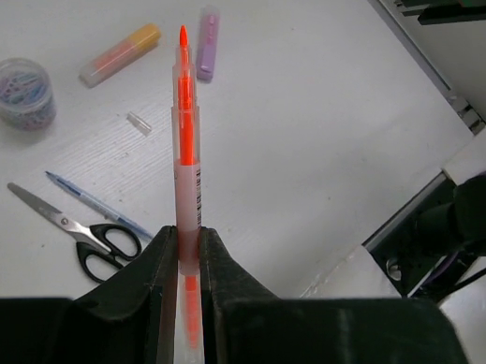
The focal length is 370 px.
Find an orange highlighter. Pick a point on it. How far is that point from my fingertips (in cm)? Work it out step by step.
Where the fingertips would meet: pixel (190, 234), depth ~ 14.9 cm
Orange highlighter: pixel (121, 53), depth ~ 44.9 cm
Forward = object depth - fingertip depth = 44.9 - 14.9 = 30.0 cm
Right of the fingertips ~ -9.7 cm
Down from the fingertips ~ -18.9 cm
Distance = sqrt(forward**2 + right**2 + down**2) = sqrt(30.0**2 + (-9.7)**2 + (-18.9)**2) = 36.8 cm
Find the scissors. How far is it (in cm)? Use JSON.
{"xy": [84, 236], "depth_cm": 38.9}
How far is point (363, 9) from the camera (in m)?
0.613
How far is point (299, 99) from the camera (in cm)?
52.1
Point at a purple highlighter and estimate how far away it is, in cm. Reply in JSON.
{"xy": [207, 44], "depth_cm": 48.9}
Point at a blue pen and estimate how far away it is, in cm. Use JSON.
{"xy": [94, 205], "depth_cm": 40.2}
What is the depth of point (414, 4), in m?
0.159
